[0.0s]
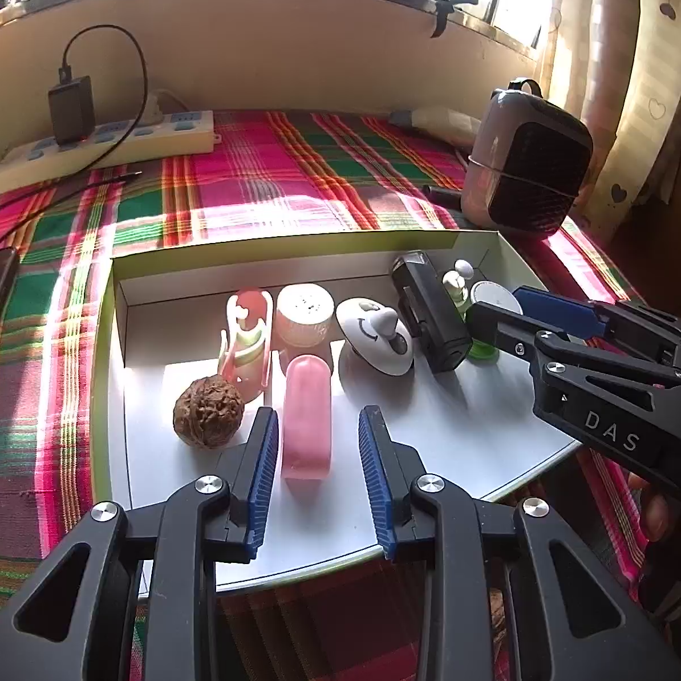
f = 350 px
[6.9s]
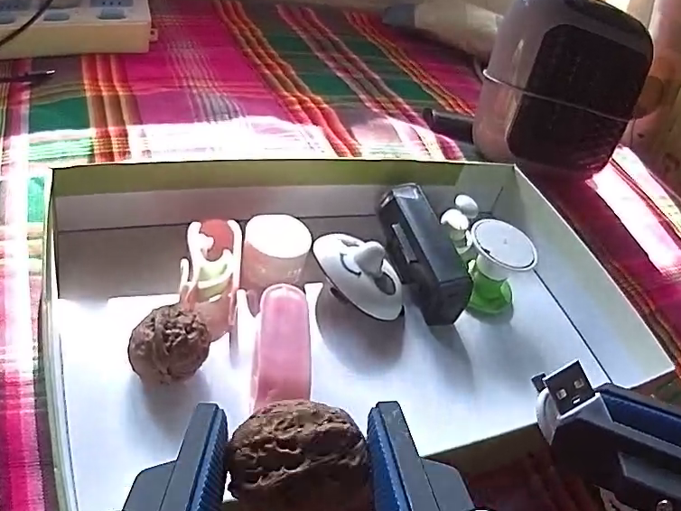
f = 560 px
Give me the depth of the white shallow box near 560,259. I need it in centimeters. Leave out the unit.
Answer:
26.7
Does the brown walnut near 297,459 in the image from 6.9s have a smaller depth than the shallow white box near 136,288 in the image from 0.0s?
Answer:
Yes.
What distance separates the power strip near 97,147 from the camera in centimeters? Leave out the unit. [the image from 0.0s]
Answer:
25.8
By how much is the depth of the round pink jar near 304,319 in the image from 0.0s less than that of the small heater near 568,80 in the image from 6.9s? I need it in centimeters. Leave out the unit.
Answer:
14.8
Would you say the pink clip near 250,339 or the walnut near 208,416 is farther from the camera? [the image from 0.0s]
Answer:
pink clip
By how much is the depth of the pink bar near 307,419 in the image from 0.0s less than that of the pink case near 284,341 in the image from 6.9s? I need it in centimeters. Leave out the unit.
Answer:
5.9
